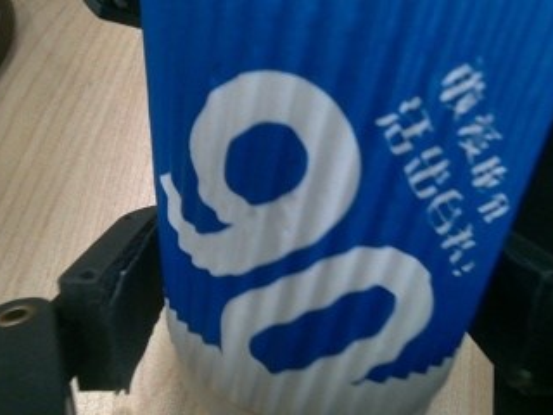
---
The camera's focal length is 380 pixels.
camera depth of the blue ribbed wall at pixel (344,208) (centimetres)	5.0
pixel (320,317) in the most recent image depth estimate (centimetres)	5.6
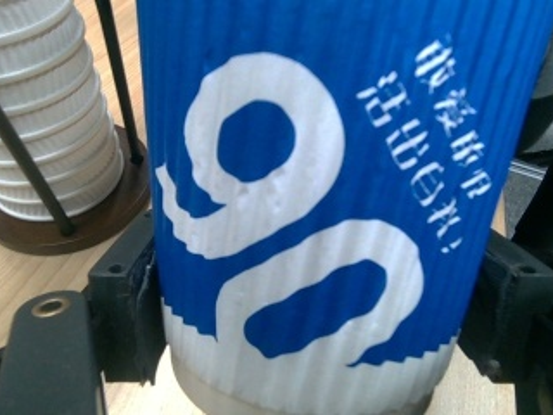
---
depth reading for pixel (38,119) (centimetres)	16.4
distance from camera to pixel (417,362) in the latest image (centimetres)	6.3
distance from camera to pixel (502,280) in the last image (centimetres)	7.2
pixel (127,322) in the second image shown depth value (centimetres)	6.7
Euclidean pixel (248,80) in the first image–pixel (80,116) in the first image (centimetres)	14.0
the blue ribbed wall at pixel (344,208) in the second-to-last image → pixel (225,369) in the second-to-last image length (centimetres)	3.4
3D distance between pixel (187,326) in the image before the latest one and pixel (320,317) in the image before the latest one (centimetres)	2.3
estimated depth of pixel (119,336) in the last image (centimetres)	6.8
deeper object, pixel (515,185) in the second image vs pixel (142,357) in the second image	pixel (515,185) in the second image
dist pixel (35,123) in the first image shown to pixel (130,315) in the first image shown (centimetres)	12.4
